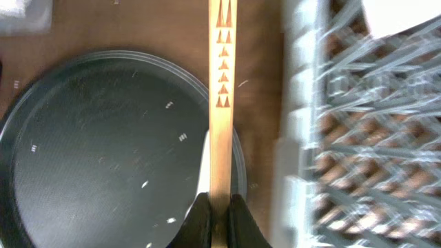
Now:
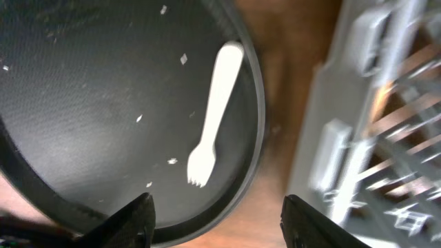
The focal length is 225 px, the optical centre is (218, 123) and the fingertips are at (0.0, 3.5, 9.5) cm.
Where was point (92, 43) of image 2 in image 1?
[112, 127]
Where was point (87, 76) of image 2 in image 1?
[104, 152]
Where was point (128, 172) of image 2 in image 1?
[130, 234]
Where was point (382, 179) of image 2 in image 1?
[337, 221]
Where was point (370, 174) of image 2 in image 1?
[328, 218]
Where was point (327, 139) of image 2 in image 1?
[287, 186]
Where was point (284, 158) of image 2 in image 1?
[263, 209]
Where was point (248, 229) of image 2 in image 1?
out of view
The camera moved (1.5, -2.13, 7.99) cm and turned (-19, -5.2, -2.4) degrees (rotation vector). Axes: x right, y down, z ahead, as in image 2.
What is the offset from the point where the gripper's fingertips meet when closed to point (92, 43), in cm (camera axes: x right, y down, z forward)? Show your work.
In image 1: (112, 127)
Lens distortion: small
Without the rotation = (112, 127) rotated by (19, 5.2, 2.4) degrees = (133, 47)
Shift in x = 133 − 92 = 41 px
Pixels from centre = 133 − 218 = -85 px
Depth = (focal length × move right − pixels from centre × move ahead) ÷ shift = (225 × 1.5 − (-85) × 7.99) ÷ 41 = (337.5 − (-679.15)) ÷ 41 = 1016.65 ÷ 41 = 24.8 cm
Right of the camera ≈ -14.0 cm
Down from the camera ≈ -8.9 cm
From the fingertips = (right, down, depth) − fingertips = (-14.0, -8.9, 24.8) − (0.0, 3.5, 9.5) = (-14.0, -12.4, 15.3) cm
Between the fingers? no
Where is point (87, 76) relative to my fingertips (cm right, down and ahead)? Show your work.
In image 1: (104, 152)
Lens distortion: small
Without the rotation = (104, 152) rotated by (19, 5.2, 2.4) degrees = (128, 73)
Shift in x = 128 − 87 = 41 px
Pixels from centre = 128 − 218 = -90 px
Depth = (focal length × move right − pixels from centre × move ahead) ÷ shift = (225 × 1.5 − (-90) × 7.99) ÷ 41 = (337.5 − (-719.1)) ÷ 41 = 1056.6 ÷ 41 = 25.8 cm
Right of the camera = (x − centre x) × depth ÷ focal length = (87 − 218) × 25.8 ÷ 225 = -15.0 cm
Down from the camera = (y − centre y) × depth ÷ focal length = (76 − 123) × 25.8 ÷ 225 = -5.4 cm
From the fingertips = (right, down, depth) − fingertips = (-15.0, -5.4, 25.8) − (0.0, 3.5, 9.5) = (-15.0, -8.9, 16.3) cm
Between the fingers? no
